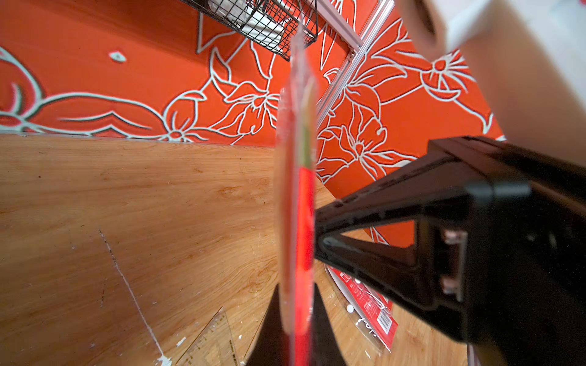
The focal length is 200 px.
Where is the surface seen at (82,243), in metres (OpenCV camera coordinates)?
(-0.258, 0.075, 0.247)

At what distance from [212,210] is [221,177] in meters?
0.099

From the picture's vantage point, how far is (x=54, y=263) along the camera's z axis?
22.2 cm

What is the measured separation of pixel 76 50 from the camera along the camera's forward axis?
0.301 metres

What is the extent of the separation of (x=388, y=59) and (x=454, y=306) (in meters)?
0.707

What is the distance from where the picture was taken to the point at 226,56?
443 mm

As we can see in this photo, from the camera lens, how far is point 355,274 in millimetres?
109

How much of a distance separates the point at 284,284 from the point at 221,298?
0.822 feet

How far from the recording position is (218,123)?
0.538 meters

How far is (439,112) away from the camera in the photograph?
0.561 metres

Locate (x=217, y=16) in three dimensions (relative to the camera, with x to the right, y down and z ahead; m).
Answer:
(-0.100, -0.191, 0.260)

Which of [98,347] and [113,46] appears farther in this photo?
[113,46]

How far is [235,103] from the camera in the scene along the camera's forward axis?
53.5cm

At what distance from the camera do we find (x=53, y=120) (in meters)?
0.333

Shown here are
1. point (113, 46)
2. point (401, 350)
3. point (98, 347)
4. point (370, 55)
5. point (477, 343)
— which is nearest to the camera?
point (477, 343)

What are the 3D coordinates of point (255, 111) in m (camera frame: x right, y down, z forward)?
(-0.117, -0.178, 0.593)

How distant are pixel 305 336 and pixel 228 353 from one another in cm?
24.8

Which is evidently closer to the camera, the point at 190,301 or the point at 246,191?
the point at 190,301

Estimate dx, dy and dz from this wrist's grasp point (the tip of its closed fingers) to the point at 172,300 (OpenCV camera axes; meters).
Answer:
(-0.153, 0.092, 0.158)

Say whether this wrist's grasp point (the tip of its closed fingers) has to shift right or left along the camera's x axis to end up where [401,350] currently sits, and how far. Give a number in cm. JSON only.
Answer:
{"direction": "right", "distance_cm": 19.2}

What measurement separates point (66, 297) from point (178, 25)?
39.1cm

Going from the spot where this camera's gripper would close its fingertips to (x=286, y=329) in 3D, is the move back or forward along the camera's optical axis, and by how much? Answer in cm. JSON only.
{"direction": "back", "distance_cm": 2.4}

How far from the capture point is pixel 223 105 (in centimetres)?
51.4

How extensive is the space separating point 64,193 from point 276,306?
0.364m

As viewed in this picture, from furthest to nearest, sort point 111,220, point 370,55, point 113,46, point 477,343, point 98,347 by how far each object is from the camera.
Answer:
1. point 370,55
2. point 113,46
3. point 111,220
4. point 98,347
5. point 477,343

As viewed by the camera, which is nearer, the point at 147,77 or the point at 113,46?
the point at 113,46

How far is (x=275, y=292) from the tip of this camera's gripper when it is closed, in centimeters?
1.3
